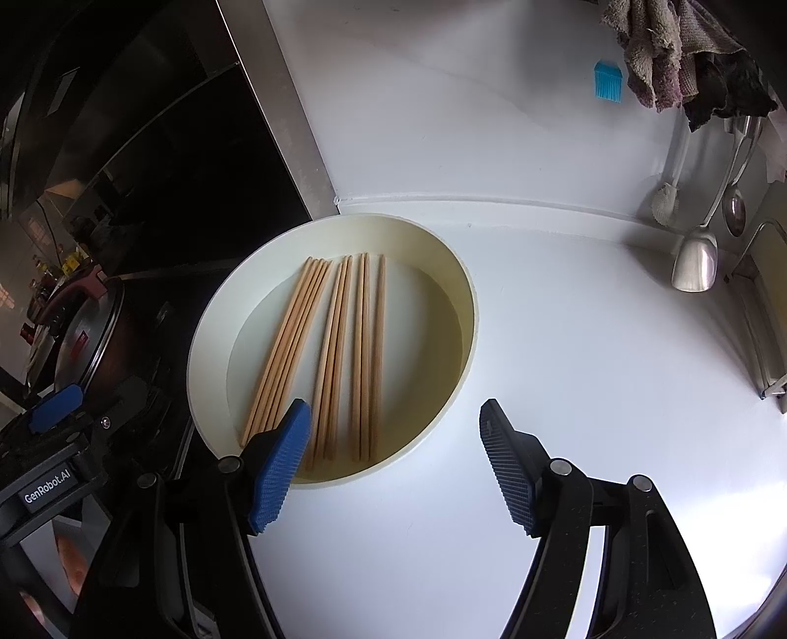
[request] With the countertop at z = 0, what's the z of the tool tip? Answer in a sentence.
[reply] The drop is 15 cm.
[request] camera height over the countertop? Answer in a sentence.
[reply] The camera is at 27 cm.
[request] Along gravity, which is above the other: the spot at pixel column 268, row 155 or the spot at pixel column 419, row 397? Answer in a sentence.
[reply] The spot at pixel column 268, row 155 is higher.
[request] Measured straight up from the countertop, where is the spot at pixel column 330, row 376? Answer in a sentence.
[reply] It's 3 cm up.
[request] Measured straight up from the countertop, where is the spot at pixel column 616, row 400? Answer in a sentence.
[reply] It's 0 cm up.
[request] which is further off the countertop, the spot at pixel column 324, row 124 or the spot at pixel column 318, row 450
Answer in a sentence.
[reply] It's the spot at pixel column 324, row 124.
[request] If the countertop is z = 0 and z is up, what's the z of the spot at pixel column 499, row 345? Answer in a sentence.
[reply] It's 0 cm up.
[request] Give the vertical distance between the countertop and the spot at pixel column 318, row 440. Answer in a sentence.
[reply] Its height is 3 cm.
